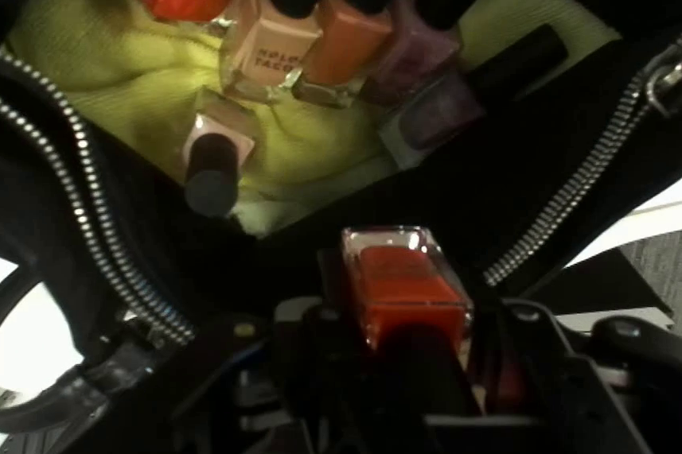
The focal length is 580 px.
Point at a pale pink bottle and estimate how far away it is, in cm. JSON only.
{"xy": [218, 140], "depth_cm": 21.5}
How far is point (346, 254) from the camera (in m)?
0.16
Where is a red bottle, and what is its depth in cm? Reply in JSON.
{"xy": [402, 275], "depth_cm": 14.1}
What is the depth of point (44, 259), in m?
0.15
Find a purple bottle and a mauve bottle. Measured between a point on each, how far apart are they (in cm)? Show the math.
Purple bottle: at (451, 109), depth ≈ 23.5 cm
Mauve bottle: at (420, 36), depth ≈ 22.2 cm
Offset in the image plane ≈ 3.0 cm
Depth offset = 23.5 − 22.2 = 1.3 cm
Straight-line distance = √(offset in the image plane² + depth offset²) = √(3.0² + 1.3²) = 3.3 cm
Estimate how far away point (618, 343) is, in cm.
11.6
